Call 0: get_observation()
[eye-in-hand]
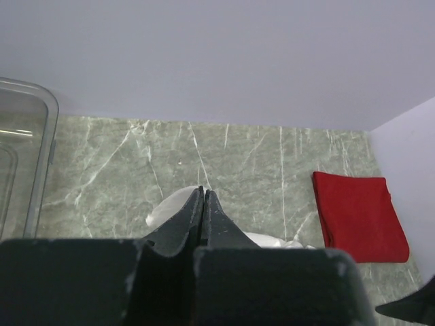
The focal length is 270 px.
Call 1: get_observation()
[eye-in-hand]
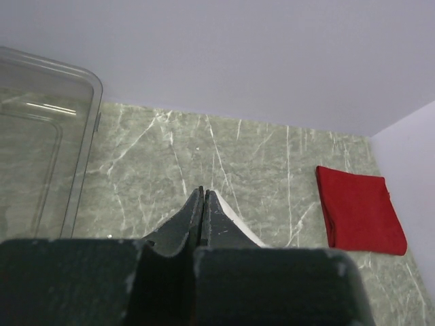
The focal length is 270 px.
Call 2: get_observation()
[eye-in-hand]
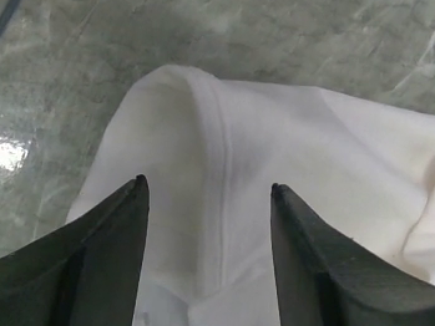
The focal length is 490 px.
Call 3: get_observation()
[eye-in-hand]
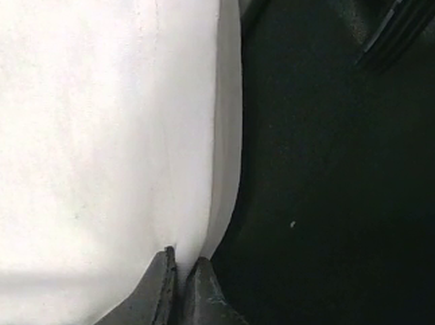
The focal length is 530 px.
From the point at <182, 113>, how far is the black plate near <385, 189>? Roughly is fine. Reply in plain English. I'd say 6 centimeters.
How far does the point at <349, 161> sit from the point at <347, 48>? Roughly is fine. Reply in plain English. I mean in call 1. Straight line: 37 centimeters.
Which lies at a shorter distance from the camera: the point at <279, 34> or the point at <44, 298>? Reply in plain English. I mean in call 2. The point at <44, 298> is in front.
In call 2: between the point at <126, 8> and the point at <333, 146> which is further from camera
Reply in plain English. The point at <333, 146> is deeper.
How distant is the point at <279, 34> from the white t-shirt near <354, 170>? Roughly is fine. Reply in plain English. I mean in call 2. Just about 6 centimeters.
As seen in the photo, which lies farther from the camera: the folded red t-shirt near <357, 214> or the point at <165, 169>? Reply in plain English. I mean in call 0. That would be the folded red t-shirt near <357, 214>.
